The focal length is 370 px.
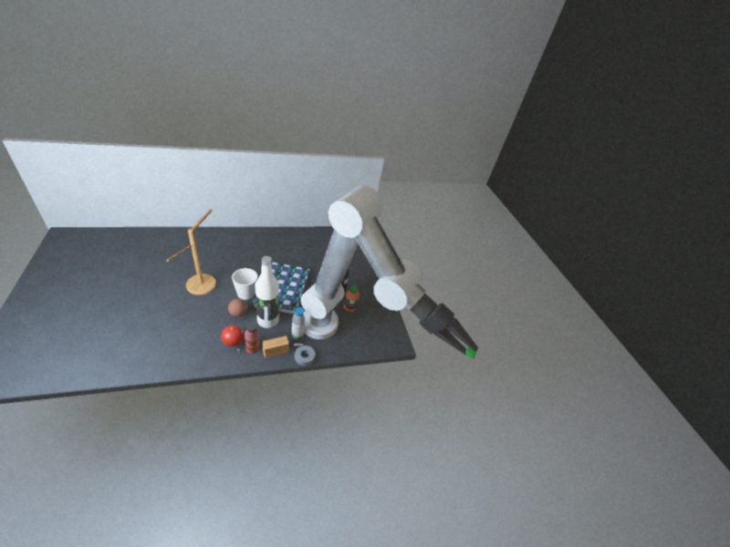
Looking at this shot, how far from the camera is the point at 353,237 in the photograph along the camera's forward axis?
1026 millimetres

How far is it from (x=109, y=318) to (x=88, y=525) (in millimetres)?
1014

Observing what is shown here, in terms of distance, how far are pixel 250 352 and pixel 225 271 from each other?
1.397 feet

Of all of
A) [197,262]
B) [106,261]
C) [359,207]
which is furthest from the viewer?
[106,261]

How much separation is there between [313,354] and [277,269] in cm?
44.4

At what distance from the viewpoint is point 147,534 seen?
1.582 metres

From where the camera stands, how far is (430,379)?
7.786 ft

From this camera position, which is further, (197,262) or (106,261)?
(106,261)

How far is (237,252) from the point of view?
5.293ft

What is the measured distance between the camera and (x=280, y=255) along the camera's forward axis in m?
1.641

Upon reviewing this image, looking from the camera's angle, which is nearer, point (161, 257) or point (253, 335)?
point (253, 335)

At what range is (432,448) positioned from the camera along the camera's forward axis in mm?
2049

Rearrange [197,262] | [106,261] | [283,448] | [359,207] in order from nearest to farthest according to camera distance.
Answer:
[359,207], [197,262], [106,261], [283,448]

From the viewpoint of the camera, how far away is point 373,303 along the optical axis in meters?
1.523

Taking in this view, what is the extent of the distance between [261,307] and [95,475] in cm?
128.1

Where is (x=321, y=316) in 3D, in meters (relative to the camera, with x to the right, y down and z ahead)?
(-0.148, 0.148, 1.258)

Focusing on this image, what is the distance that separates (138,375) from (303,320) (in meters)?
0.529

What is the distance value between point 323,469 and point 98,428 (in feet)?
3.776

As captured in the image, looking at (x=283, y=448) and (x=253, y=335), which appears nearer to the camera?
(x=253, y=335)

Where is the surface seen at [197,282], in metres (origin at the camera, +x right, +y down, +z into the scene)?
(-0.651, 0.034, 1.433)

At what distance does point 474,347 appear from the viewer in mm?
1033

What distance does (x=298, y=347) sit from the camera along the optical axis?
4.214 ft

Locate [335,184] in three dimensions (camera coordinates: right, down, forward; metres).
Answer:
(-0.137, -0.410, 1.699)
